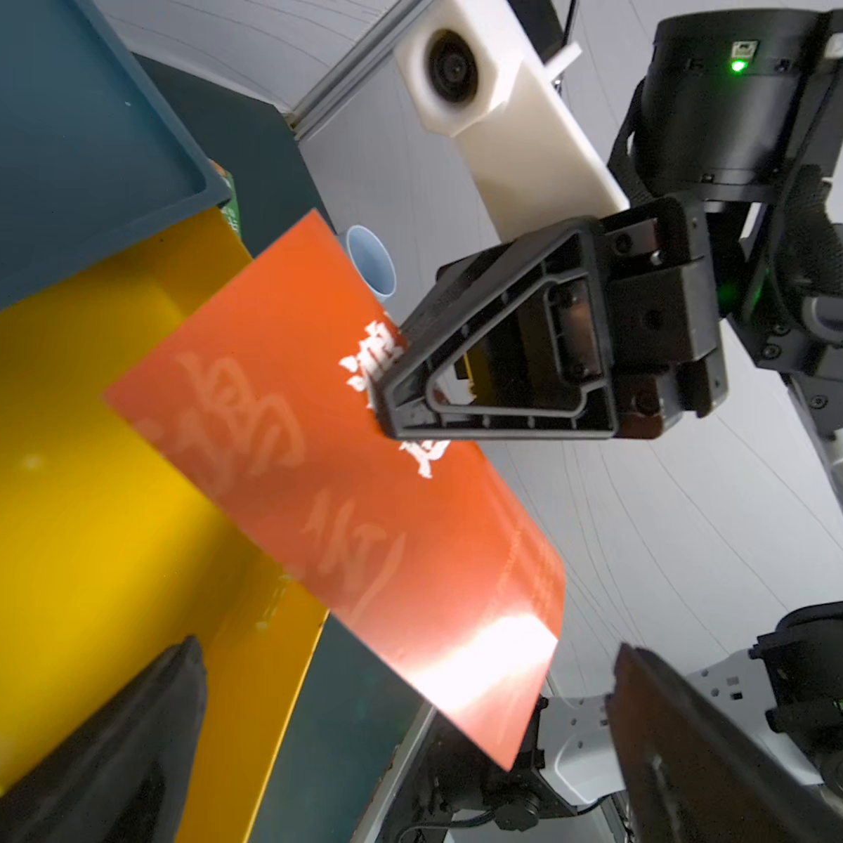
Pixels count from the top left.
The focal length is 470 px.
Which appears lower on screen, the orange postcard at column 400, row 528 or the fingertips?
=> the fingertips
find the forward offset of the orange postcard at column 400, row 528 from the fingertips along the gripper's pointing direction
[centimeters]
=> about 3.3 cm
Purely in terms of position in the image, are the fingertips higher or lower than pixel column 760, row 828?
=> higher
